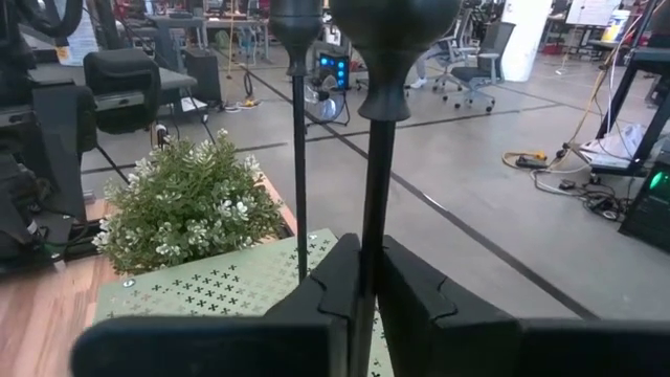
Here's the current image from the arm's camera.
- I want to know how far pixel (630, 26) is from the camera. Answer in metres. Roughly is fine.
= 2.3
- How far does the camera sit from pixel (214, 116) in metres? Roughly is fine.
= 3.6
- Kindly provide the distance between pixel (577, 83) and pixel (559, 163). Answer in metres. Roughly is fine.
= 3.2
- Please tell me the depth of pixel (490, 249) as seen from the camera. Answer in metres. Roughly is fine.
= 1.9
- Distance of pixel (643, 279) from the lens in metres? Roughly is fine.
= 1.7
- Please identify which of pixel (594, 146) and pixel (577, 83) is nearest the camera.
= pixel (594, 146)
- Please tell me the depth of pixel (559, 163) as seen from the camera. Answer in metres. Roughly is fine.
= 2.9
